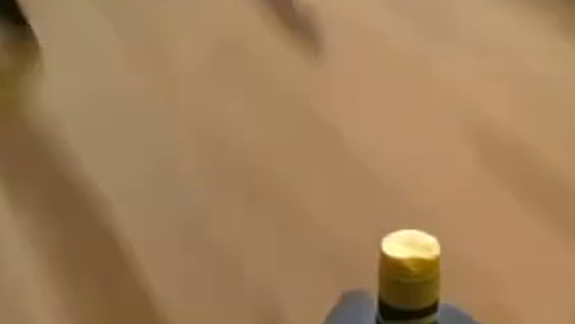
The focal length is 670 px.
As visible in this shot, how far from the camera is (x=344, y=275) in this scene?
314mm

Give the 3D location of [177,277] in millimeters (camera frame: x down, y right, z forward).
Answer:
(57, -54, 331)

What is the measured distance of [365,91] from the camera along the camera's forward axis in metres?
0.40

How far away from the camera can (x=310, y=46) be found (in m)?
0.43

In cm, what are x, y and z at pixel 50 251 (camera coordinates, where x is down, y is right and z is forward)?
(4.7, -12.3, 35.7)

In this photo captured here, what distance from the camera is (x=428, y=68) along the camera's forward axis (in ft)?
1.31

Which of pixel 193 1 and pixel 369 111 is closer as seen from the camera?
pixel 369 111

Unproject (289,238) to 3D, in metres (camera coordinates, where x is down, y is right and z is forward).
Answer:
(0.039, 0.002, 0.334)

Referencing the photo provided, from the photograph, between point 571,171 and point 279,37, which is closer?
point 571,171

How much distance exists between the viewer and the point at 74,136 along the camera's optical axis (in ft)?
1.36

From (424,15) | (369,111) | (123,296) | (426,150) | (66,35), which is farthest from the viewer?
(66,35)

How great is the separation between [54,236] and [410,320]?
0.31 meters

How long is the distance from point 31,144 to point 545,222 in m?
0.30

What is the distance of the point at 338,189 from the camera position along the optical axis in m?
0.35

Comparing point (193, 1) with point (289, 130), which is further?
point (193, 1)

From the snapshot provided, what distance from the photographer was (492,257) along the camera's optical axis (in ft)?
1.00

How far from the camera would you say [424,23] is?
0.43 metres

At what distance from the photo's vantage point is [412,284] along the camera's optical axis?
0.288ft

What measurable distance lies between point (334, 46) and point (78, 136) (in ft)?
0.55

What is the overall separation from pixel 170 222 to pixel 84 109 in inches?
4.55

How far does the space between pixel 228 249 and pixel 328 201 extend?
57 millimetres

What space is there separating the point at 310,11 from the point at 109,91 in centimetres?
14.1

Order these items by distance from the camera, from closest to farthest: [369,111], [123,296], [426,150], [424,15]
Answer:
[123,296] → [426,150] → [369,111] → [424,15]
